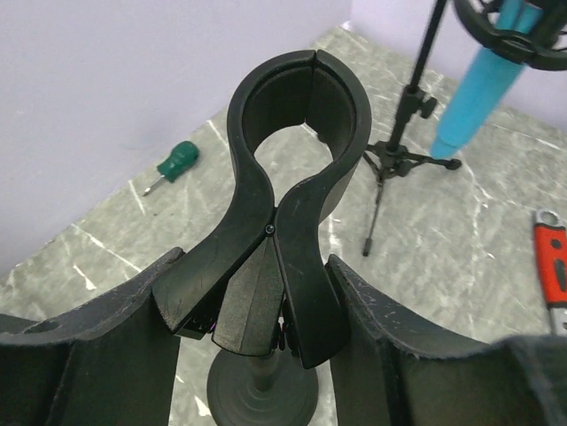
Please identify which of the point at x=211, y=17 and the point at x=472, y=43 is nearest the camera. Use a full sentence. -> Between the point at x=211, y=17 and the point at x=472, y=43, the one more in the foreground is the point at x=211, y=17.
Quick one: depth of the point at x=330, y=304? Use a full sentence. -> The picture puts the point at x=330, y=304 at a depth of 10.1 centimeters.
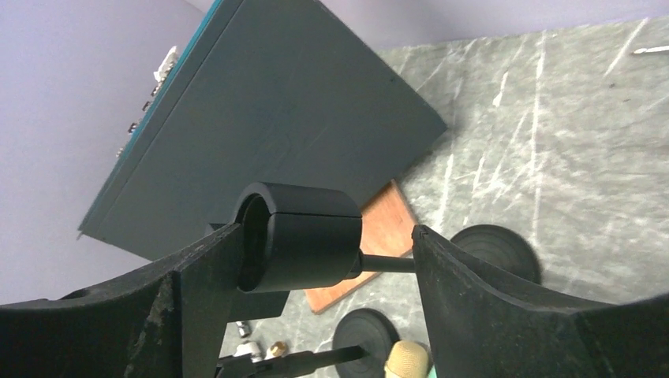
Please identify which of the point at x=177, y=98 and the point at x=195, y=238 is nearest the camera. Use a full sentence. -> Between the point at x=177, y=98 and the point at x=195, y=238, the one more in the foreground is the point at x=177, y=98.
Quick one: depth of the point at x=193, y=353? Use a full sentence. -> The picture puts the point at x=193, y=353 at a depth of 9.8 centimeters.
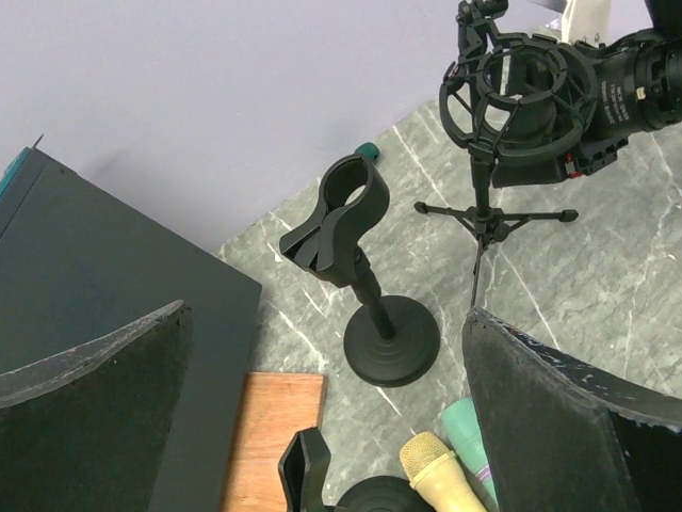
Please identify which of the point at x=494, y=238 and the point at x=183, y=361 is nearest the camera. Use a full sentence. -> Between the point at x=494, y=238 and the point at x=183, y=361, the one more in the foreground is the point at x=183, y=361.
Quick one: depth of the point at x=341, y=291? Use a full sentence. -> The picture puts the point at x=341, y=291 at a depth of 58.9 centimeters.
